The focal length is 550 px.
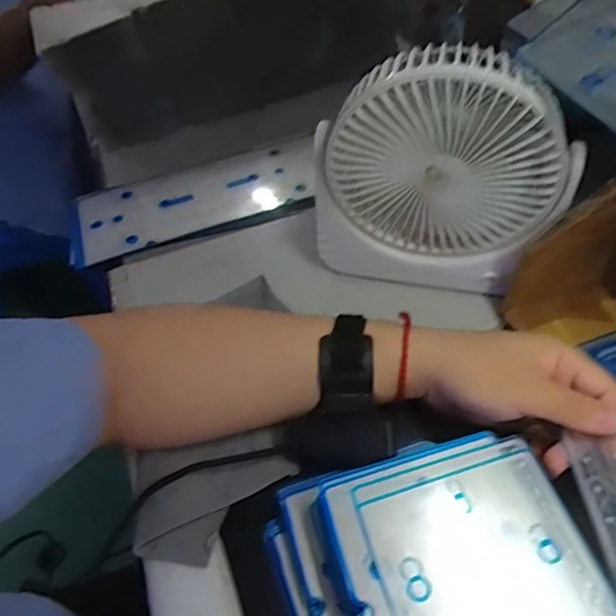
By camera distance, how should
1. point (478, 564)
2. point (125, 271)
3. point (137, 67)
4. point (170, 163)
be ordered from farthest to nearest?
point (170, 163) > point (137, 67) > point (125, 271) > point (478, 564)

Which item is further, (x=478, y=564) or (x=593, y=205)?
(x=593, y=205)

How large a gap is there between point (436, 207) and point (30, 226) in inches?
35.69

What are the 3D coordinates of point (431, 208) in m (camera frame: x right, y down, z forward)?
(0.097, -0.079, 0.430)

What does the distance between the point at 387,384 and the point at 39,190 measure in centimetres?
87.2

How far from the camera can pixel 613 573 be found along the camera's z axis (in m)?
0.28

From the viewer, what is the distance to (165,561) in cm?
36.5

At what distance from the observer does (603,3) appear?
361 mm

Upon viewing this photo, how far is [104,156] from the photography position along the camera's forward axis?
0.68 metres

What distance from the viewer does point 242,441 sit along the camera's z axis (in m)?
0.40

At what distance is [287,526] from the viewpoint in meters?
0.35

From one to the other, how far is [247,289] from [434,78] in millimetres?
247

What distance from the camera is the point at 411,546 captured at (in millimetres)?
300

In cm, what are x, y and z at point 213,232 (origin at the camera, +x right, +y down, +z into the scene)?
(-9.6, -7.8, 55.8)

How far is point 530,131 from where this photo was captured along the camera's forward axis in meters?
0.35

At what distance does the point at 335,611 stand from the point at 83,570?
39.3cm

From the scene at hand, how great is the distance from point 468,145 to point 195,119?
1.425 ft

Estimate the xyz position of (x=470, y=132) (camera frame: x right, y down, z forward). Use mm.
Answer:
(109, -118, 363)

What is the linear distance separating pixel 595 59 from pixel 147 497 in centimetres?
40.7

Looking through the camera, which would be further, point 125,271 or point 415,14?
point 415,14

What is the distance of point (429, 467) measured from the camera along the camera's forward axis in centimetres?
32.5

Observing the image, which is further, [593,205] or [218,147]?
[218,147]

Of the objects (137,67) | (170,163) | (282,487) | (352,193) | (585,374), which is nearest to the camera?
(585,374)
